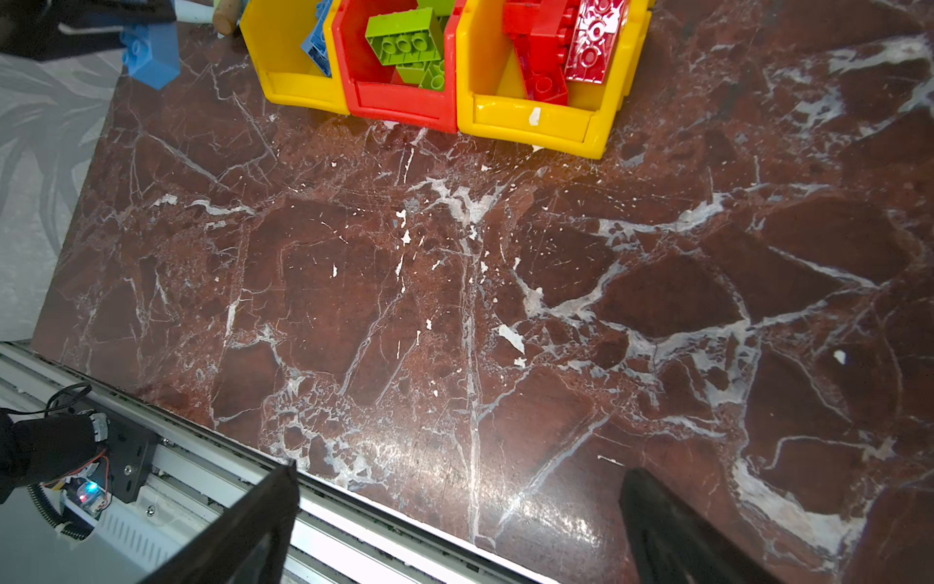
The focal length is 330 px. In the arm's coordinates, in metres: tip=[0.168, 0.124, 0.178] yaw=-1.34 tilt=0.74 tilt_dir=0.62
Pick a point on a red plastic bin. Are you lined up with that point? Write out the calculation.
Red plastic bin: pixel (381, 98)
Spot straight below the gripper: (525, 409)
Error right in the image ≈ -0.113 m
Error up in the image ≈ 0.258 m
Image right, in the arm's axes = (cos(yaw), sin(yaw)) = (cos(-1.34), sin(-1.34)) = (0.229, -0.973)
Image up, in the arm's axes = (-sin(yaw), cos(yaw)) = (0.973, 0.229)
Move = error right × image right + error up × image up = -0.113 × (0.229, -0.973) + 0.258 × (0.973, 0.229) = (0.225, 0.169) m
Target = tip + move = (0.168, 0.124) + (0.225, 0.169) = (0.393, 0.293) m
Distance to move = √(0.225² + 0.169²) = 0.281 m
Lined up (within 0.02 m)? 0.281 ≥ 0.02, so no
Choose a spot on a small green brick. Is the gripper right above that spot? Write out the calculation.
Small green brick: pixel (404, 35)
Spot straight below the gripper: (525, 409)
Error right in the image ≈ -0.085 m
Error up in the image ≈ 0.299 m
Image right, in the arm's axes = (cos(yaw), sin(yaw)) = (cos(-1.34), sin(-1.34)) = (0.229, -0.973)
Image up, in the arm's axes = (-sin(yaw), cos(yaw)) = (0.973, 0.229)
Move = error right × image right + error up × image up = -0.085 × (0.229, -0.973) + 0.299 × (0.973, 0.229) = (0.271, 0.151) m
Target = tip + move = (0.168, 0.124) + (0.271, 0.151) = (0.439, 0.275) m
Distance to move = √(0.271² + 0.151²) = 0.310 m
Lined up (within 0.02 m)? 0.310 ≥ 0.02, so no
